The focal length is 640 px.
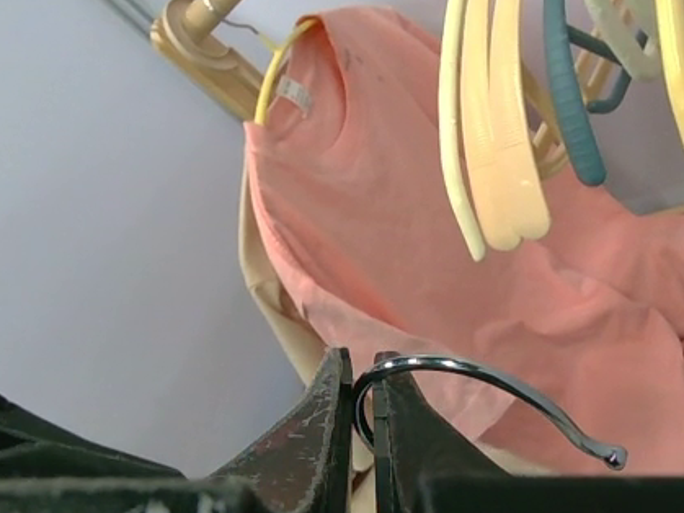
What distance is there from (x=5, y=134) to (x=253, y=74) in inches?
16.44

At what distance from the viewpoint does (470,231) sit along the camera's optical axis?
335mm

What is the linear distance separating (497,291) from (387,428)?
611 mm

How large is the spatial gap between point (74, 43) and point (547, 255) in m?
0.718

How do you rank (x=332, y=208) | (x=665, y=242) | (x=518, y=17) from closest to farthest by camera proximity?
(x=518, y=17) → (x=332, y=208) → (x=665, y=242)

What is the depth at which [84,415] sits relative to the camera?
83.1 centimetres

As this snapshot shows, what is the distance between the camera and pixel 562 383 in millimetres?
655

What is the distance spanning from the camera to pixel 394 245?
1.956 ft

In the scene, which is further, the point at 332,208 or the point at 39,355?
the point at 39,355

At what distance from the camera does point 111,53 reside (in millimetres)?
971

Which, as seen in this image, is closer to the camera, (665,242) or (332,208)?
(332,208)

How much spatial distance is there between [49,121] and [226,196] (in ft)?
0.864

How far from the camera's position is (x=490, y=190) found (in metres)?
0.321

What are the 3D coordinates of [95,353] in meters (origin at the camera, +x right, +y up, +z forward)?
(-0.323, -0.128, 0.857)

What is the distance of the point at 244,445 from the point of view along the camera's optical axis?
94.3cm

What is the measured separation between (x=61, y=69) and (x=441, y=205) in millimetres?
592

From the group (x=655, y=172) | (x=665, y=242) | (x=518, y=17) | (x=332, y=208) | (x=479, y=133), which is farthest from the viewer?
(x=655, y=172)

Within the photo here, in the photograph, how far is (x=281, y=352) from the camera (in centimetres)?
101.5

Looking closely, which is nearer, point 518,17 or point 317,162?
point 518,17

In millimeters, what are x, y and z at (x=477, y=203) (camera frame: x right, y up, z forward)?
(71, 27, 330)

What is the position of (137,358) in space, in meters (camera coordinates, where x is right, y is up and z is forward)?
(-0.277, -0.140, 0.886)

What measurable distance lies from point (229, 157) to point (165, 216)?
15.2 cm

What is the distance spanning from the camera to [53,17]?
93.3 centimetres
